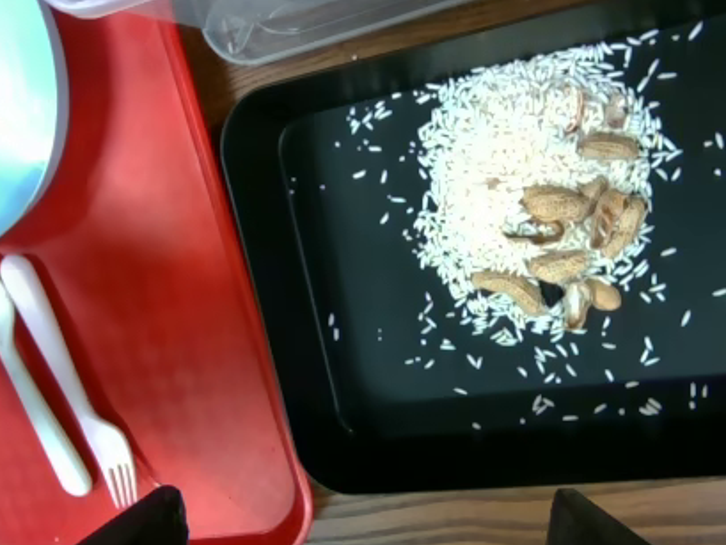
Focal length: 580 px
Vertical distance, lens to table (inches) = 10.5
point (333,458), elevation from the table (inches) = 0.7
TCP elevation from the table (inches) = 7.3
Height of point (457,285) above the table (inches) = 0.0
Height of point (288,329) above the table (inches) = 0.7
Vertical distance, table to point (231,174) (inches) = 1.5
